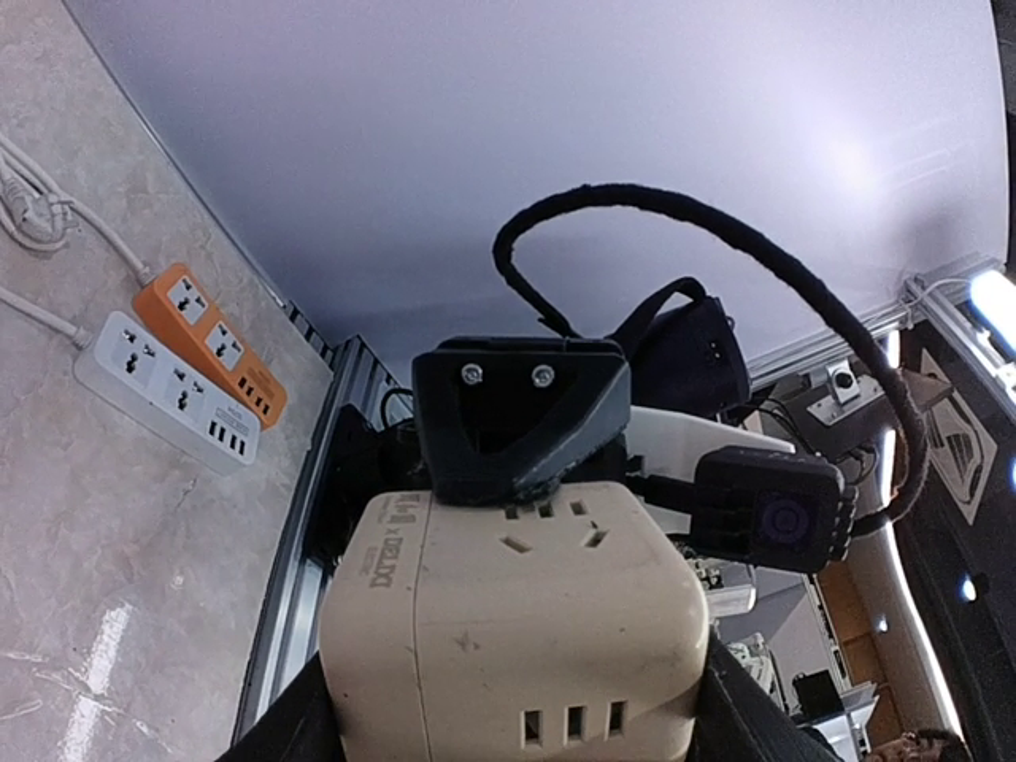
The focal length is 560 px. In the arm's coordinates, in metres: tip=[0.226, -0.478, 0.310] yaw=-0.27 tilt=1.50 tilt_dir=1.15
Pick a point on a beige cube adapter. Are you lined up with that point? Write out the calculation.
Beige cube adapter: at (537, 631)
Spot straight below the gripper: (2, 697)
Gap right in the image ≈ -0.024 m, ignoring height (the point only appears right of the landing spot because of the viewpoint)
Gap up in the image ≈ -0.009 m, ignoring height (the point only appears above the landing spot because of the viewpoint)
Image right, in the arm's axes = (cos(yaw), sin(yaw)) = (cos(-0.27), sin(-0.27)) = (0.964, -0.267)
Image up, in the arm's axes = (-sin(yaw), cos(yaw)) = (0.267, 0.964)
Move = gap right * image right + gap up * image up = -0.024 * (0.964, -0.267) + (-0.009) * (0.267, 0.964) = (-0.026, -0.002) m
New position = tip + move = (0.226, -0.478) + (-0.026, -0.002) = (0.200, -0.480) m
Distance to move = sqrt((-0.026)^2 + (-0.002)^2) = 0.026 m
Lined up (within 0.02 m)? 0.026 >= 0.02, so no
